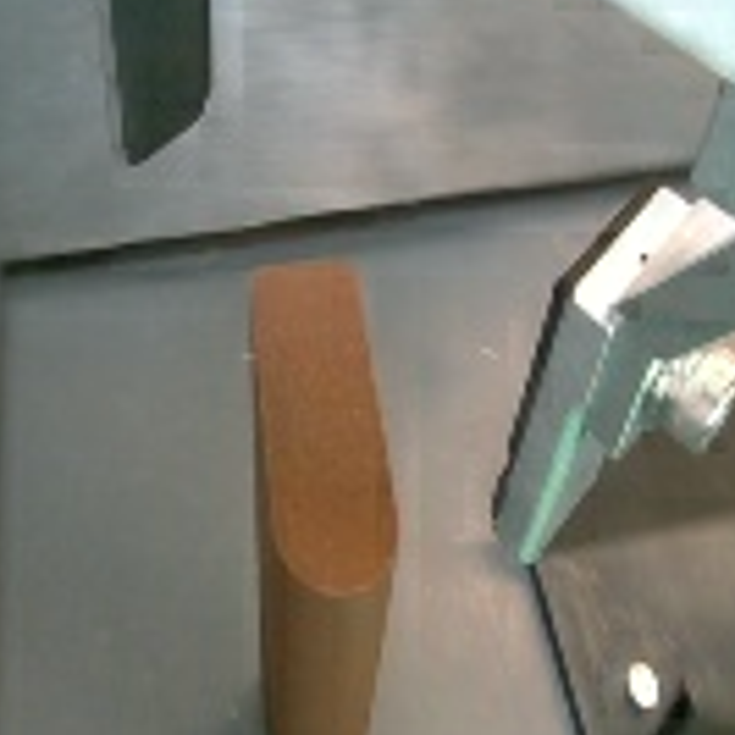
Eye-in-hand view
In terms of distance from the camera, by what margin does the surface at (41, 273) exceed the surface at (433, 605) in mm?
67 mm
What's the camera depth reading for the surface at (428, 323) in mm?
395 mm
What's the camera depth reading for the surface at (660, 732) in mm?
249 mm
